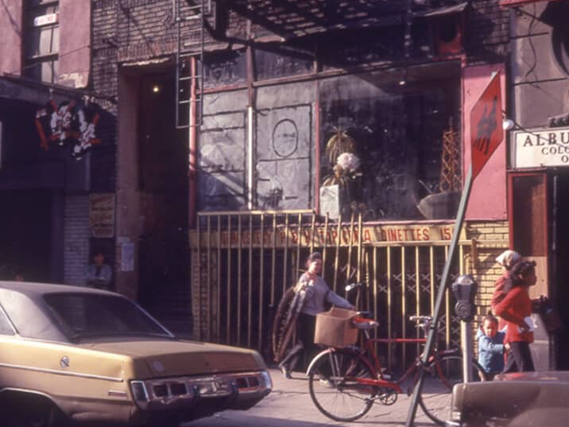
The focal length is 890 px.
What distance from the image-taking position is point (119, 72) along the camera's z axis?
15602 mm

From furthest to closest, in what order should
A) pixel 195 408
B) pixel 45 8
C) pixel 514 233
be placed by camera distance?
pixel 45 8, pixel 514 233, pixel 195 408

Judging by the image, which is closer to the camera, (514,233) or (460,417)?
(460,417)

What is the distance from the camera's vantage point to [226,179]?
14340 millimetres

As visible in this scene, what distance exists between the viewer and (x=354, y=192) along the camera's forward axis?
1314cm

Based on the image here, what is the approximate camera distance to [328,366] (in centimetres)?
932

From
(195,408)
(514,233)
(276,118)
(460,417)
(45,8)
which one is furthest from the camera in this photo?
(45,8)

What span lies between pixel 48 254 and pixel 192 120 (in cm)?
398

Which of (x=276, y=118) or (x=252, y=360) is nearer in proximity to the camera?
(x=252, y=360)

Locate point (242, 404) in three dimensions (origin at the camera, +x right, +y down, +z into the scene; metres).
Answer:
(-0.36, 1.65, 7.69)

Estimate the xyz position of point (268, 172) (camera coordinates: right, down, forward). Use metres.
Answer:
(-0.26, -0.64, 13.96)

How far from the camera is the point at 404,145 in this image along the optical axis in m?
12.8

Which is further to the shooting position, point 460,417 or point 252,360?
point 252,360

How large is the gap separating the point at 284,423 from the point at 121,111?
814 cm

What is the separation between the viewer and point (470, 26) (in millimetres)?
12208

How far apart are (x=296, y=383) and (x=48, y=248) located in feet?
21.9

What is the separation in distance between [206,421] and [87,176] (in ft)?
24.2

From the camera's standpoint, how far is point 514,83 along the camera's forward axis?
11.8 m

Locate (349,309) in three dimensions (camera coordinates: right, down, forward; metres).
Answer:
(0.76, 1.12, 10.35)

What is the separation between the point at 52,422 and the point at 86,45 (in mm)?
9909

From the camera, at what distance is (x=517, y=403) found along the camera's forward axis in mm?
5485

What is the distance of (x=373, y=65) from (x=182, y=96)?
4.09 metres

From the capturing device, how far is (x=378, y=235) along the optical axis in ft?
42.0
